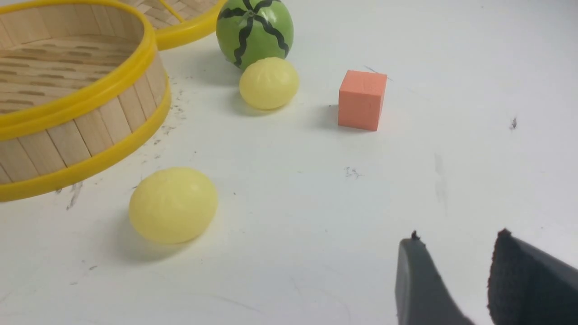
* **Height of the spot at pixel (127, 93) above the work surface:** 5.0 centimetres
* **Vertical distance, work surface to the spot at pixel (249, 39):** 4.7 centimetres
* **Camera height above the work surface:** 21.8 centimetres
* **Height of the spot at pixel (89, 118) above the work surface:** 4.7 centimetres
